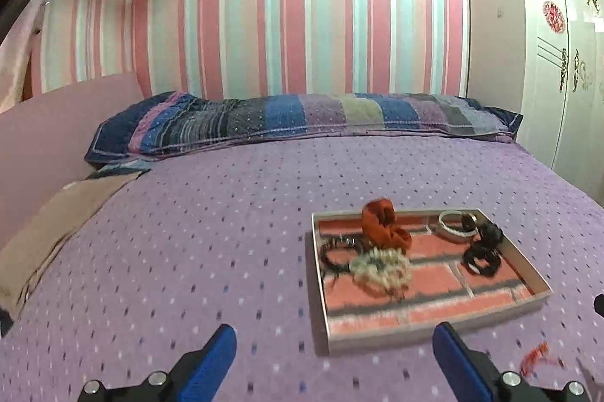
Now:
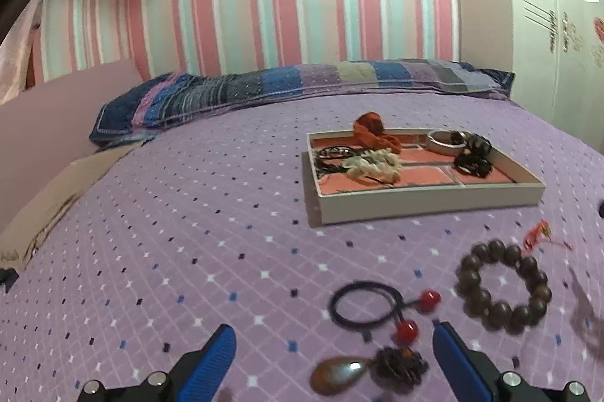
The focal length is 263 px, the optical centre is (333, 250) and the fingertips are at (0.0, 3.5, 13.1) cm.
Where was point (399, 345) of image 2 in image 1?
out of view
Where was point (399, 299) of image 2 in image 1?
out of view
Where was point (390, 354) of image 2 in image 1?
out of view
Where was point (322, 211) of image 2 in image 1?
[329, 338]
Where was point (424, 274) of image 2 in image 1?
out of view
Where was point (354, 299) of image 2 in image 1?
out of view
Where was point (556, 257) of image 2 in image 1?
[548, 378]
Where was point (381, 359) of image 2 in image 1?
out of view
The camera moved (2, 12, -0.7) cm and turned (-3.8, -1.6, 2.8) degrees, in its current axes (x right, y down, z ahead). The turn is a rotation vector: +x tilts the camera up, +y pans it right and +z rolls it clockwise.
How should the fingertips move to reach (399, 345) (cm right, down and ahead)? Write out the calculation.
In image 1: out of view, so can't triangulate
Depth by eye ~ 17.0 cm
Right of the camera ~ 4.6 cm
Down from the camera ~ 6.7 cm
Offset = (right, down, depth) - fingertips = (4.6, 6.7, 17.0) - (0.0, 3.5, 13.1) = (4.6, 3.2, 3.9) cm
Would the fingertips close on that exact spot? no
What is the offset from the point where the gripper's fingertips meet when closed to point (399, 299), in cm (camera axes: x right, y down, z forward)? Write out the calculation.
In image 1: out of view, so can't triangulate
Depth by eye ~ 19.1 cm
Right of the camera ~ 5.0 cm
Down from the camera ~ 3.7 cm
Offset = (right, down, depth) - fingertips = (5.0, 3.7, 19.1) - (0.0, 3.5, 13.1) = (5.0, 0.2, 6.0) cm
Would the fingertips close on that exact spot? no
